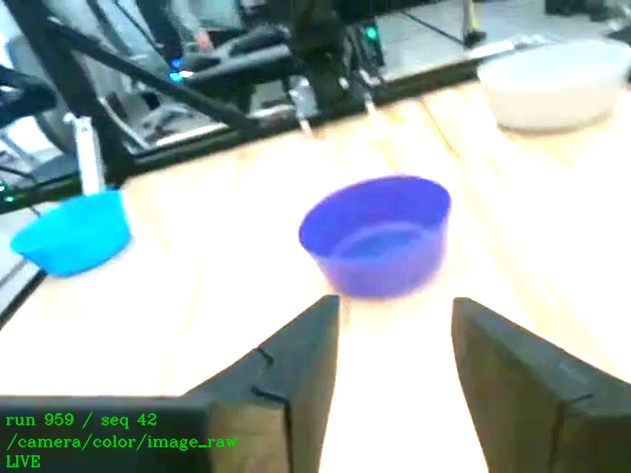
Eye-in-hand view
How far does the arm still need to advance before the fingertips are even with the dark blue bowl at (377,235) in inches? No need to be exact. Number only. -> 10
